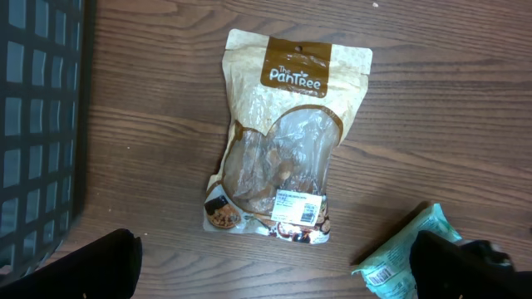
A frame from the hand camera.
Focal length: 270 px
To touch the white barcode label located at (379, 276), the robot must shift its gripper 5.1 inches right, 7.8 inches down and 5.7 inches forward.
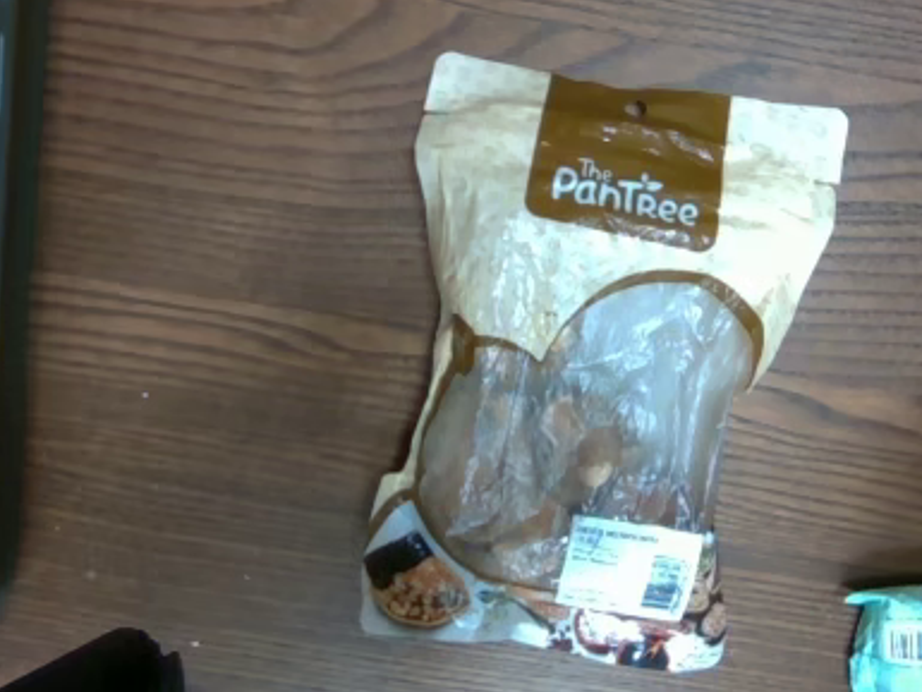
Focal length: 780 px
To touch the brown snack bag located at (628, 204), the robot must shift its gripper 1.1 inches right, 0.5 inches up and 8.3 inches forward.
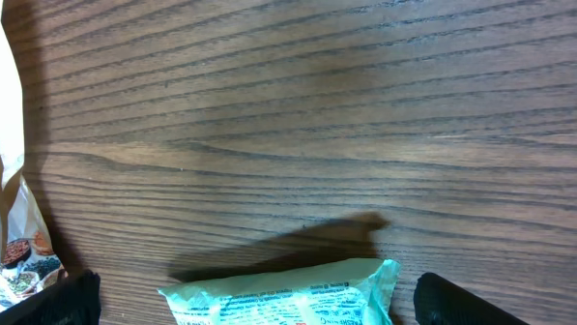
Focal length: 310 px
To touch the green packet located at (313, 308), the robot must shift its gripper 0.9 inches right, 1.6 inches down and 1.2 inches forward.
